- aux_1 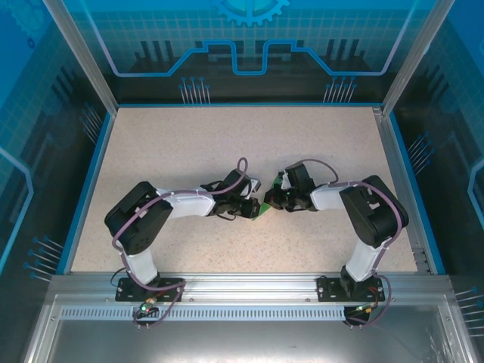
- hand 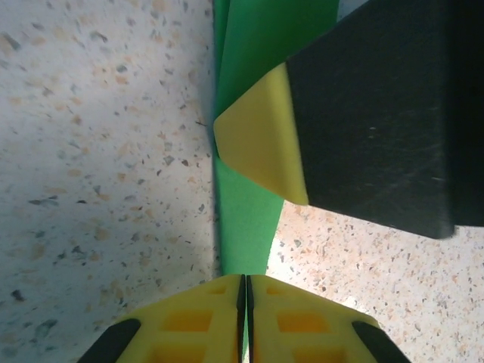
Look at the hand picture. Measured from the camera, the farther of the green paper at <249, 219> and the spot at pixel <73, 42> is the green paper at <249, 219>.
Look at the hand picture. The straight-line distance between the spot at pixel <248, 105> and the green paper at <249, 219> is 4.7 cm.
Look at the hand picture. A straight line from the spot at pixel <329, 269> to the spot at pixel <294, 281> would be 1.9 cm long.
